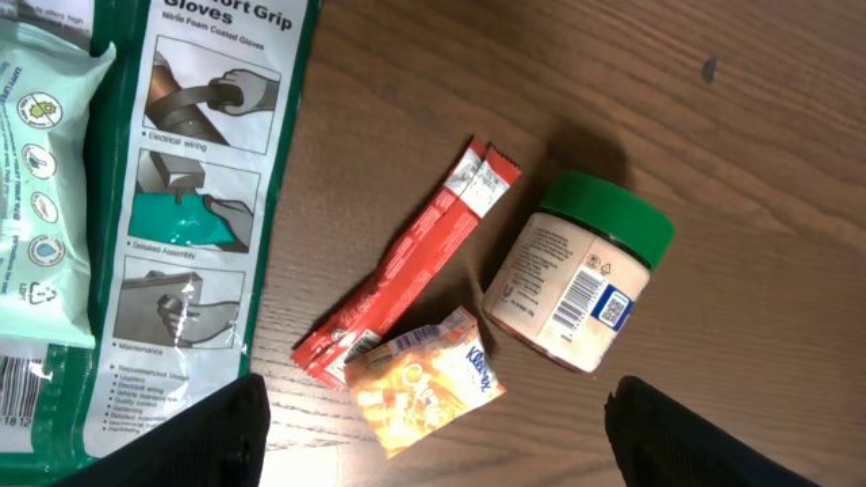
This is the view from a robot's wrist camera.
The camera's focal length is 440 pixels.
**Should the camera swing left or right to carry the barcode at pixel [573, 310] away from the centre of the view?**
Left.

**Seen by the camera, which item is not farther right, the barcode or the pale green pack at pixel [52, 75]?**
The pale green pack.

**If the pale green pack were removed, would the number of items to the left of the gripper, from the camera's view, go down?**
Yes.

